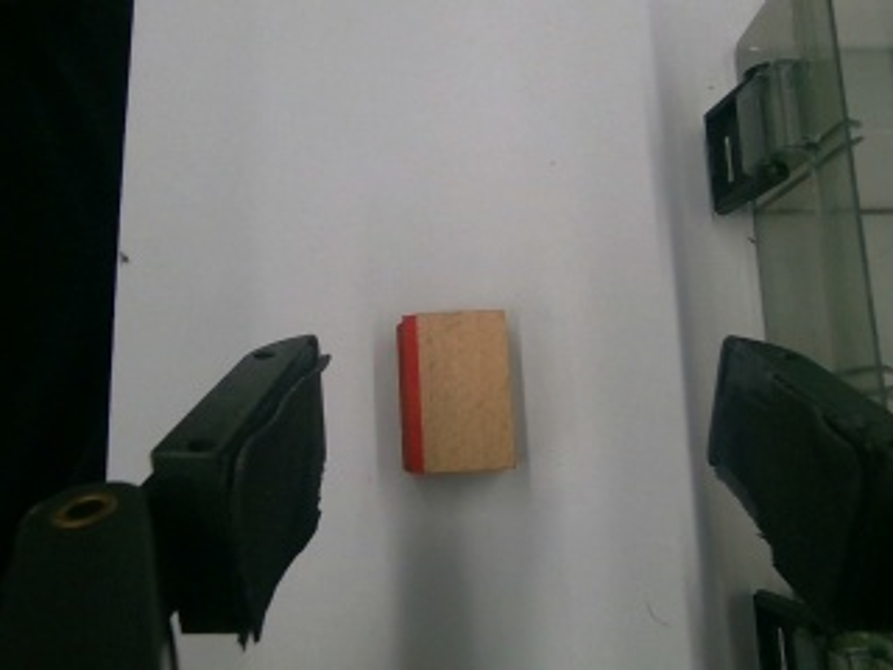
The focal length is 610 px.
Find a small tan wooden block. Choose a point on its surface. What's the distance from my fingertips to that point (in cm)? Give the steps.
Where the fingertips would meet: pixel (515, 370), depth ~ 11.2 cm
Small tan wooden block: pixel (461, 389), depth ~ 13.5 cm
Forward = object depth - fingertip depth = 13.5 - 11.2 = 2.3 cm
Right of the fingertips ~ -1.0 cm
Down from the fingertips ~ 0.6 cm
Straight-line distance = sqrt(forward**2 + right**2 + down**2) = sqrt(2.3**2 + (-1.0)**2 + 0.6**2) = 2.6 cm
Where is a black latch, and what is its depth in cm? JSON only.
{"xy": [752, 132], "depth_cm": 13.6}
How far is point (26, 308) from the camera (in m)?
0.209
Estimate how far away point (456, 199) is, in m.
0.157
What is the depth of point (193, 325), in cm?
14.9
